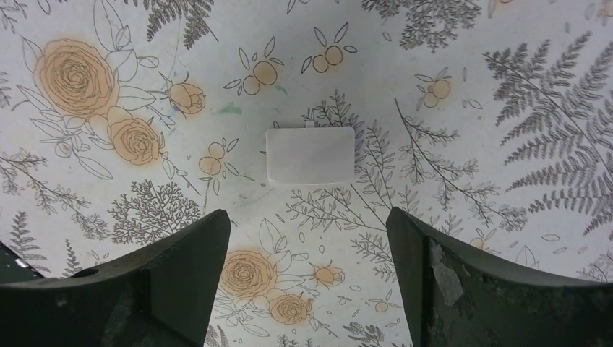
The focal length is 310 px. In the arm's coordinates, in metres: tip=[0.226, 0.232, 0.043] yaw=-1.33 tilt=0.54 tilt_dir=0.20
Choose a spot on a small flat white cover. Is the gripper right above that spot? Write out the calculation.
Small flat white cover: pixel (309, 155)
Spot straight below the gripper: (306, 188)
Error right in the picture ≈ 0.002 m
Error up in the picture ≈ 0.021 m
Picture right, in the arm's axes = (cos(yaw), sin(yaw)) = (cos(-1.33), sin(-1.33)) = (0.238, -0.971)
Picture up, in the arm's axes = (-sin(yaw), cos(yaw)) = (0.971, 0.238)
Move = error right * picture right + error up * picture up = 0.002 * (0.238, -0.971) + 0.021 * (0.971, 0.238) = (0.021, 0.003) m
Target = tip + move = (0.226, 0.232) + (0.021, 0.003) = (0.247, 0.235) m
Length of the move = sqrt(0.021^2 + 0.003^2) = 0.021 m
Lined up (within 0.02 m)? 0.021 >= 0.02, so no
